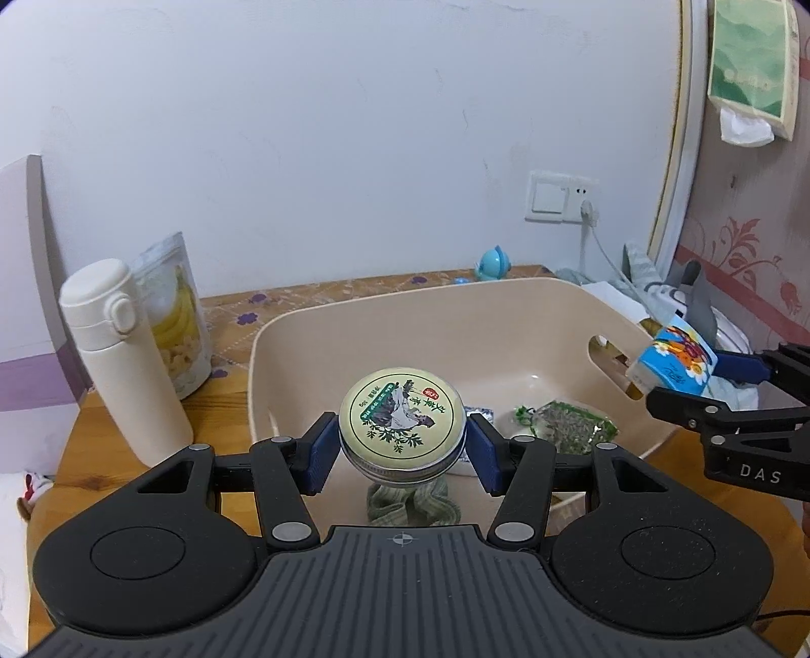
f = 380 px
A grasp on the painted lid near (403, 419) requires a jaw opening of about 0.045 meters.
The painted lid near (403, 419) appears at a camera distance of 0.133 meters.
